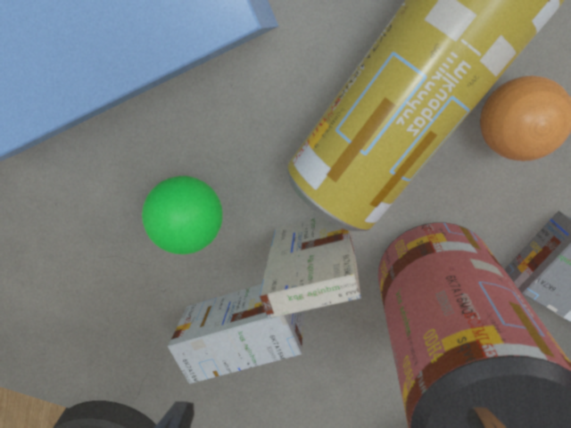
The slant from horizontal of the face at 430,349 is 90°.
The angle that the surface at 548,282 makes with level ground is 0°.
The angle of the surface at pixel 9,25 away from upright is 90°.
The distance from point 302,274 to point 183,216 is 3 inches.
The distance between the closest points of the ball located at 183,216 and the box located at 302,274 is 1 inch.
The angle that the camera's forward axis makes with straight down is 23°.
